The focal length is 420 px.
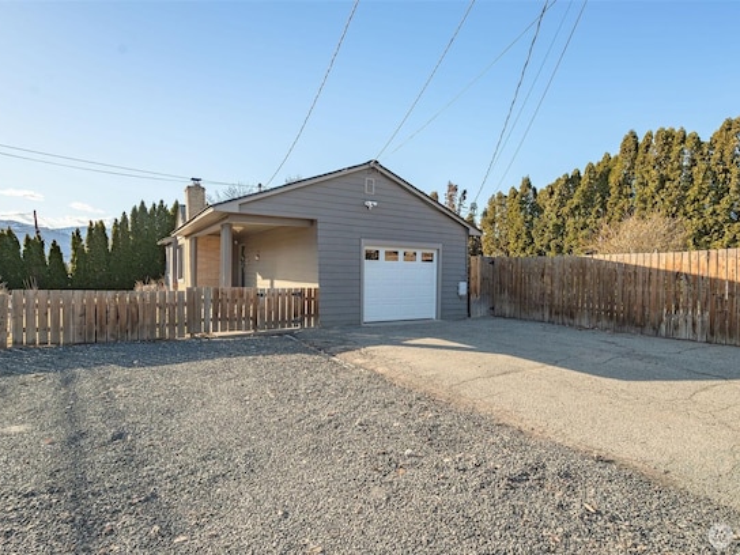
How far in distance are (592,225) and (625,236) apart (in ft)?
16.2

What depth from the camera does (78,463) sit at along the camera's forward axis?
3.16 meters

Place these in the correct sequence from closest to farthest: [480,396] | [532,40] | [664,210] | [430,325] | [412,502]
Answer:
[412,502] → [480,396] → [532,40] → [430,325] → [664,210]

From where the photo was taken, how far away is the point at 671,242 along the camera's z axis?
12.6 meters

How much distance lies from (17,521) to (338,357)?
16.4ft

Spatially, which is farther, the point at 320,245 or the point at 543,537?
the point at 320,245

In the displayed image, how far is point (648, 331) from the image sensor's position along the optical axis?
9.17 meters

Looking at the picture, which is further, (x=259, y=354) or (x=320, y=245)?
(x=320, y=245)

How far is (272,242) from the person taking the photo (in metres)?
13.8

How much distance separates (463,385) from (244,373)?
3.02 m

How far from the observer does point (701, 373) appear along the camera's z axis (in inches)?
224

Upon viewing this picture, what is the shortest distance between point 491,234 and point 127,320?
67.5 feet

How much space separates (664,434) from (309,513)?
317cm

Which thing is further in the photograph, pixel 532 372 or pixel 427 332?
pixel 427 332

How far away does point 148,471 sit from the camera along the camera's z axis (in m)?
3.03

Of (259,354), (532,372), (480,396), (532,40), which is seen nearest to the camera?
(480,396)

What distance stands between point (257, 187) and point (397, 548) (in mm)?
26827

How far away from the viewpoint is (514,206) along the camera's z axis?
2188cm

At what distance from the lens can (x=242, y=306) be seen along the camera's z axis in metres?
9.60

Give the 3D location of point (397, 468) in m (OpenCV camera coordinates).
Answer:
(0.21, 1.38, 3.01)

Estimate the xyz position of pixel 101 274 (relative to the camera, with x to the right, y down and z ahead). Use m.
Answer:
(-13.37, -0.17, 21.64)

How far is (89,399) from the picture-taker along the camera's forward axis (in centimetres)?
474

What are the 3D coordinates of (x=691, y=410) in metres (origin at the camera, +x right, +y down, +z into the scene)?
(3.37, 1.39, 4.18)
